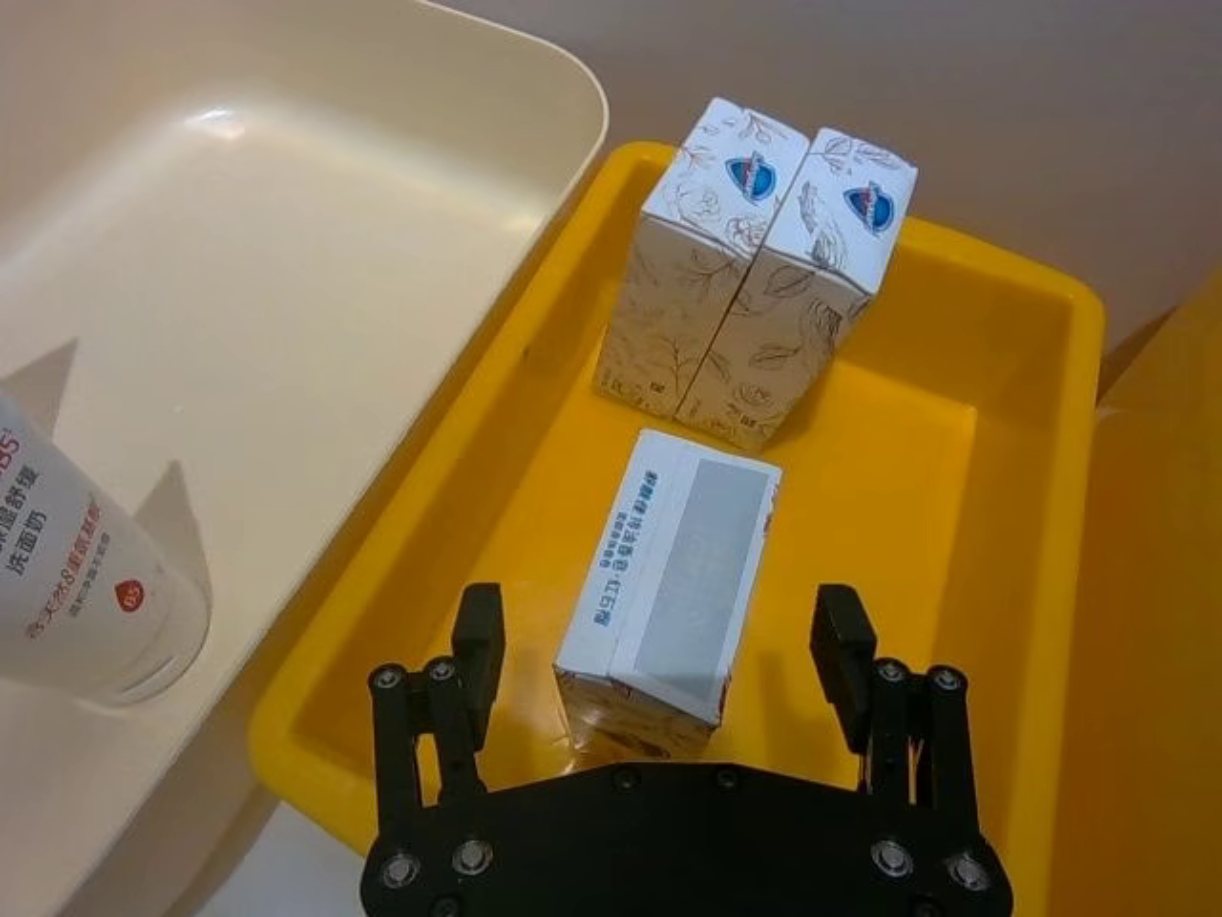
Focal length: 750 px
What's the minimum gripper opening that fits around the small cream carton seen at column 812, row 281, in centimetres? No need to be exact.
3
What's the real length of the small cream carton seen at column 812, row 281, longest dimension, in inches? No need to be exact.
4
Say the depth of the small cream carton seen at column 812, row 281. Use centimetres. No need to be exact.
21
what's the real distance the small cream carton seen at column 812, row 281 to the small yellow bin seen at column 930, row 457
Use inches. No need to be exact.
5
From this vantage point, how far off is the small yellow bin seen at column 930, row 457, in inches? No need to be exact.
12
